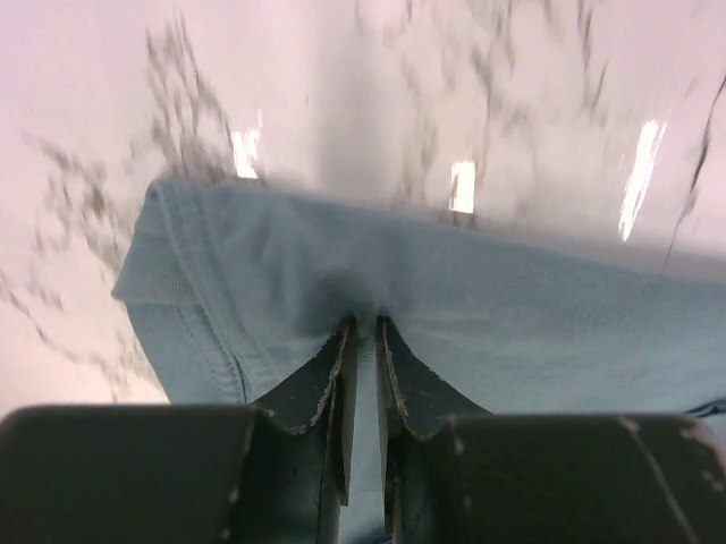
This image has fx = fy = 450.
Q: How far is the surface at [52, 319] from where the picture was taken? Use a full sentence.
A: The surface at [52, 319] is at a depth of 14.9 cm.
Q: So which is further, the surface at [564, 343] or the surface at [698, 86]? Use a full sentence.
A: Of the surface at [564, 343] and the surface at [698, 86], the more distant from the viewpoint is the surface at [564, 343].
Q: What's the depth of the surface at [297, 211] in this frame? Use a full sentence.
A: The depth of the surface at [297, 211] is 13.4 cm.
Q: Need depth of the surface at [1, 244] from the camera. Use a full sentence.
A: The depth of the surface at [1, 244] is 13.7 cm.
Q: Need depth of the surface at [194, 217] from the camera. Use a full sentence.
A: The range from the camera to the surface at [194, 217] is 13.4 cm.
Q: Report the depth value at the surface at [57, 349]. Use a full sentence.
A: The camera sees the surface at [57, 349] at a depth of 15.4 cm.
Q: Between the surface at [1, 244] and the surface at [57, 349], how far is it? Use a full sentence.
A: The 3D distance between the surface at [57, 349] and the surface at [1, 244] comes to 4.0 cm.
